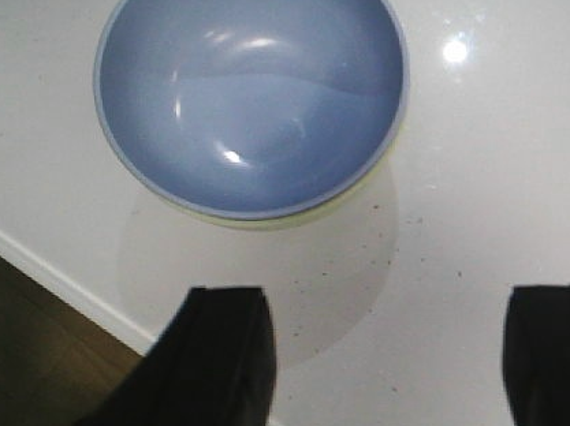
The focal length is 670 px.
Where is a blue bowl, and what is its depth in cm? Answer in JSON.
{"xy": [250, 66], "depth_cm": 35.2}
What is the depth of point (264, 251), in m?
0.333
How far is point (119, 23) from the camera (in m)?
0.297
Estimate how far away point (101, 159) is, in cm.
35.6
